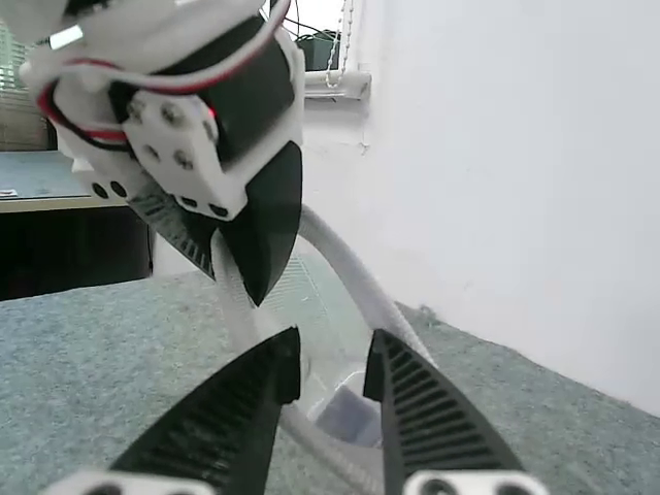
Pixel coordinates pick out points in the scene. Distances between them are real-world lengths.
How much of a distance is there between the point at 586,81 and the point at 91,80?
15.87 inches

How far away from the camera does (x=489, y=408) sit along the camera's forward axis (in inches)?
14.13

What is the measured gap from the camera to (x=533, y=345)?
0.434m

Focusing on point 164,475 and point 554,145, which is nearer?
point 164,475

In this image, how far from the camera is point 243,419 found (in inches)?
3.63

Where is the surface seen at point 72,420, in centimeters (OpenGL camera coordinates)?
(-16.9, -10.9, -29.5)

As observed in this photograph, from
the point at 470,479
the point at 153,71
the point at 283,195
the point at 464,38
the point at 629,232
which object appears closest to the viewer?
the point at 470,479

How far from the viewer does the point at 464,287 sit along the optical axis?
1.600ft

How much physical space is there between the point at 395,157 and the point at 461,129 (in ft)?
0.303

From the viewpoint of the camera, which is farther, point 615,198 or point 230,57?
point 615,198

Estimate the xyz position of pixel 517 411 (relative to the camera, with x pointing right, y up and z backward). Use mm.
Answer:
(136, -126, -359)

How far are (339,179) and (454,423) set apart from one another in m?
0.548

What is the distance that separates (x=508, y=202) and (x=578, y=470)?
9.27 inches

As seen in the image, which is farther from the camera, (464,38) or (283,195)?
(464,38)

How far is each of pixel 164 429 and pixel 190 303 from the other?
1.295 feet

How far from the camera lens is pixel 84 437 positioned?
11.15 inches

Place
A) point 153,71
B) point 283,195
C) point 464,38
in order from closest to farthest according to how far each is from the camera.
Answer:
1. point 153,71
2. point 283,195
3. point 464,38

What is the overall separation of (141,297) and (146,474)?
1.377ft

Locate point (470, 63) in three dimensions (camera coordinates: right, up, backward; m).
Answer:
(0.132, 0.185, -0.468)

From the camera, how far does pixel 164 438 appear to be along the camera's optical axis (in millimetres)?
84

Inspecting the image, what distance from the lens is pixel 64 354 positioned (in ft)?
1.180

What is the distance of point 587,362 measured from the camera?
40.0 centimetres

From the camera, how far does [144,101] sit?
0.101m
